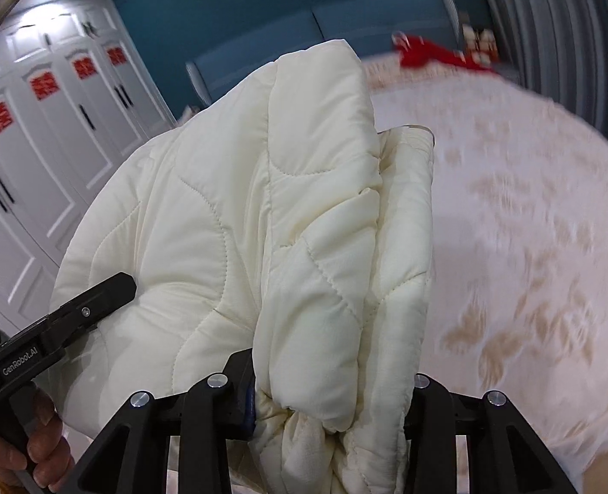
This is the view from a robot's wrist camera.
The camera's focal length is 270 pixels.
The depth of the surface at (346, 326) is 7 centimeters.
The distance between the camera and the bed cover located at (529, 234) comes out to 33 centimeters.
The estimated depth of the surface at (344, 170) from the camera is 10 centimeters.
